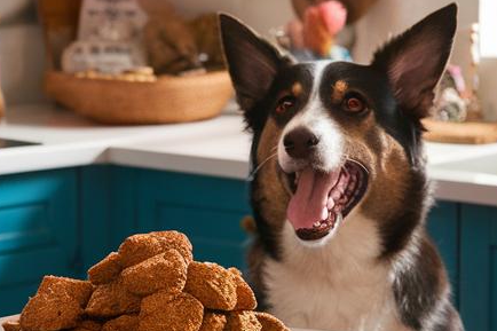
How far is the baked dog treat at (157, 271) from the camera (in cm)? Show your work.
Endpoints: (120, 279), (187, 268)
Physical size ≈ 6.1 cm
Size in the image = √((187 - 120)² + (279 - 268)²) = 68 px
Focal length ≈ 1770 px
Depth = focal length × physical size / size in the image = 1770 × 6.1 / 68 = 158.8 cm
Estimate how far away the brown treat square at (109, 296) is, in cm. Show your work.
Endpoints: (85, 314), (136, 298)
Physical size ≈ 4.8 cm
Size in the image = √((136 - 85)² + (314 - 298)²) = 53 px
Depth = focal length × physical size / size in the image = 1770 × 4.8 / 53 = 160.3 cm
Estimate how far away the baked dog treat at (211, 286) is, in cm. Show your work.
Endpoints: (185, 287), (236, 287)
Physical size ≈ 4.6 cm
Size in the image = 236 - 185 = 51 px
Depth = focal length × physical size / size in the image = 1770 × 4.6 / 51 = 159.6 cm
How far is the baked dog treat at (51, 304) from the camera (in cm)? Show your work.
Endpoints: (21, 329), (91, 285)
Physical size ≈ 7.6 cm
Size in the image = √((91 - 21)² + (329 - 285)²) = 83 px
Depth = focal length × physical size / size in the image = 1770 × 7.6 / 83 = 162.1 cm
